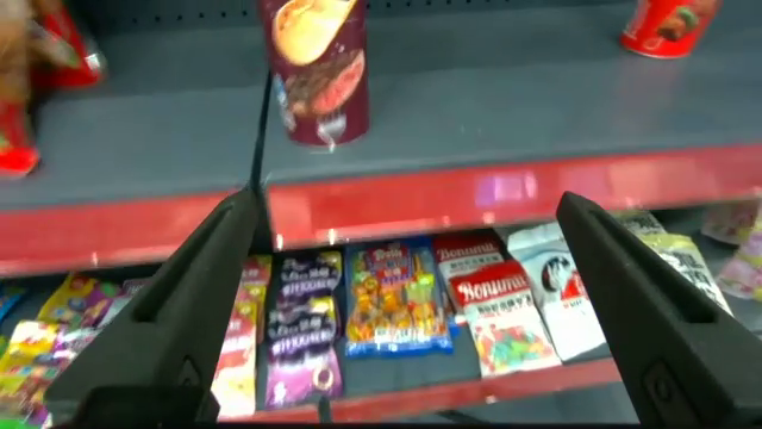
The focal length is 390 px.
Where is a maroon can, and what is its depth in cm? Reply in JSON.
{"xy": [313, 28], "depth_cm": 22.9}
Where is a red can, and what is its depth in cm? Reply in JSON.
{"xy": [664, 29], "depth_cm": 37.7}
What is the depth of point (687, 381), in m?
0.070
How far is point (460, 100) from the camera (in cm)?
33.3
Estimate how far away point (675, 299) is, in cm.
8.3
